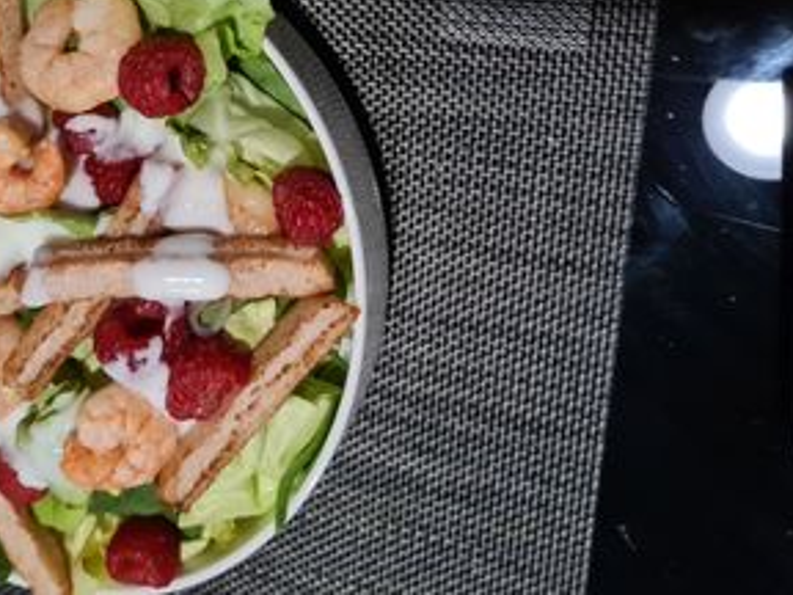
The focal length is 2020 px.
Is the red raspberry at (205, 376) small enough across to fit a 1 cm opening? No.
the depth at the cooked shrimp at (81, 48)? 55.2 cm.
